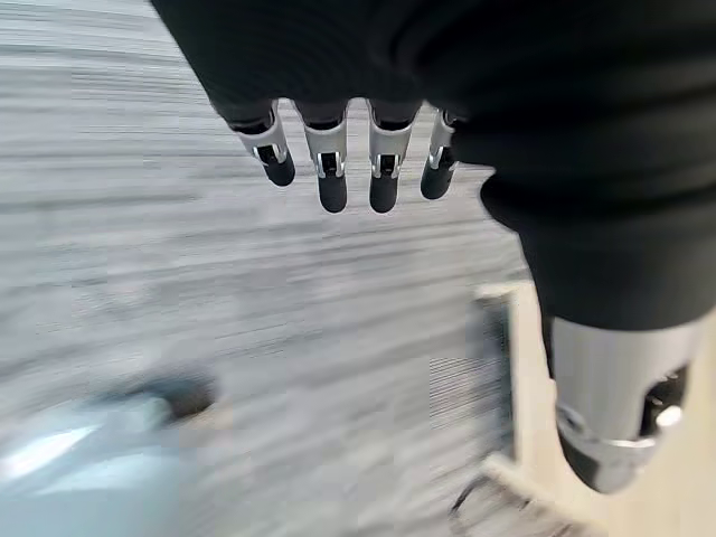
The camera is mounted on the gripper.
i need the depth for point (232, 327)
Measure in centimeters. No need to be exact.
Answer:
~57 centimeters
Does point (533, 426) or point (386, 95) sit farther from the camera?
Answer:
point (533, 426)
I'd like the distance from the camera to point (388, 318). Measure in centimeters. No need to be exact.
Answer:
~70 centimeters
How much distance lies between point (232, 327) and point (533, 426), point to point? Measure in centimeters. No need to be exact.
Answer:
~62 centimeters
What is the depth value of point (487, 52)? Measure in centimeters. No need to be exact.
Answer:
~5 centimeters
Tell me the distance between point (388, 318) and point (344, 369). Measure in centimeters. No need to be exact.
Answer:
~13 centimeters
